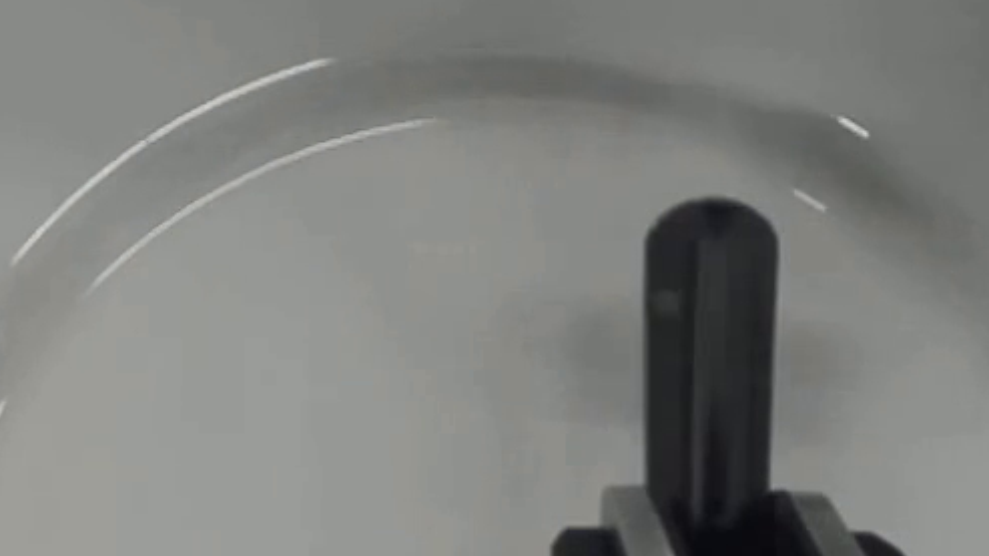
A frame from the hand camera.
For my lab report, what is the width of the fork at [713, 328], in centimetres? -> About 1.5 cm.
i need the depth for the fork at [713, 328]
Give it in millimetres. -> That's 164 mm.
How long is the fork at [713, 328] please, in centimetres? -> Roughly 3.9 cm.
